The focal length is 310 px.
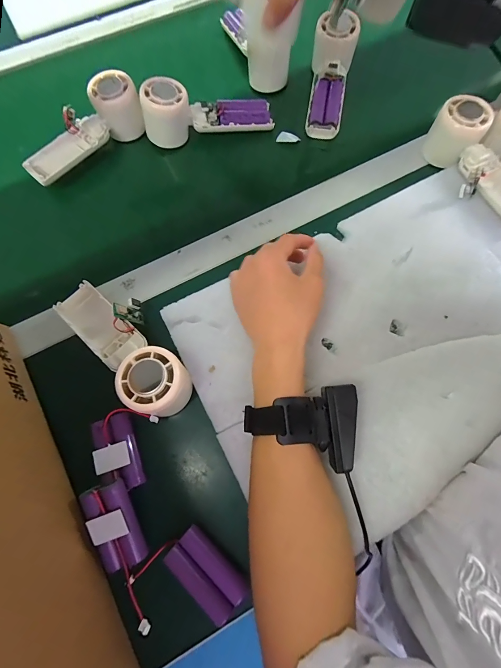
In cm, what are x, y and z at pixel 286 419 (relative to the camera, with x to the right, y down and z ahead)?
(2.7, 6.4, 23.6)

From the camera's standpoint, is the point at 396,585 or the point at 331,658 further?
the point at 396,585

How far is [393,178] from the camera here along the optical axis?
405mm

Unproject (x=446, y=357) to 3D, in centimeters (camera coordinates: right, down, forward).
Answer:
(18.7, 2.3, 29.9)

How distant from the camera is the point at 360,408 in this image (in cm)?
29.4

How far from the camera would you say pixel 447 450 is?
0.906ft

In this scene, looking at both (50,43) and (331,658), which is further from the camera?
(50,43)

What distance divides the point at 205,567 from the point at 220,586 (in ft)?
0.06

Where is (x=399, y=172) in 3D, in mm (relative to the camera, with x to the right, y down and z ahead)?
(191, -206, 401)

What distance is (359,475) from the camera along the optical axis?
0.911 feet

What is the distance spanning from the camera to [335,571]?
224mm

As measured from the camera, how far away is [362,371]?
30.5 cm

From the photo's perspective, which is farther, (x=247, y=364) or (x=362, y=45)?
(x=362, y=45)

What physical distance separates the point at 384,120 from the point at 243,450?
0.64 meters

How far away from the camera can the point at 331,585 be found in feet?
0.73

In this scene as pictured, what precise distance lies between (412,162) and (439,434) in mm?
330

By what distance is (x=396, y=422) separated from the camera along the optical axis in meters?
0.28

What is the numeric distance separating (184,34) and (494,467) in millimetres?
690

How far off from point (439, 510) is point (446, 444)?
54mm

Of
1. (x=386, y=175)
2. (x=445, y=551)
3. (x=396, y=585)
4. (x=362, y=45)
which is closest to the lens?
(x=445, y=551)

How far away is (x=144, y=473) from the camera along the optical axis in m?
0.28

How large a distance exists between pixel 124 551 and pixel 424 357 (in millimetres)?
314

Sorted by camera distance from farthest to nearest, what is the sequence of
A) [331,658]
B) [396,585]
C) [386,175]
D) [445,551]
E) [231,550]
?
[386,175], [231,550], [396,585], [445,551], [331,658]
